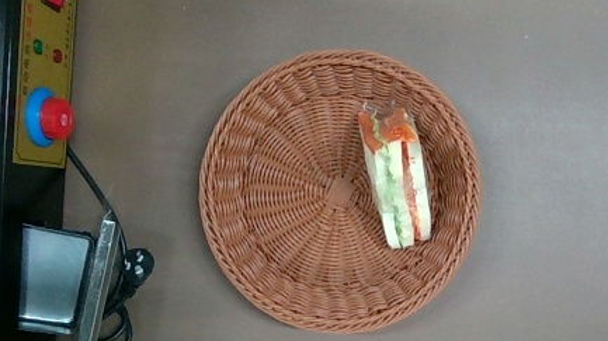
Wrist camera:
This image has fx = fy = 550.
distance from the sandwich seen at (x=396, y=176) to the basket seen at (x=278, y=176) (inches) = 6
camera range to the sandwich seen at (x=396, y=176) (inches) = 20
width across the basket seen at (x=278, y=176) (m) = 0.29
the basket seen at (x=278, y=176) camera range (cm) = 60
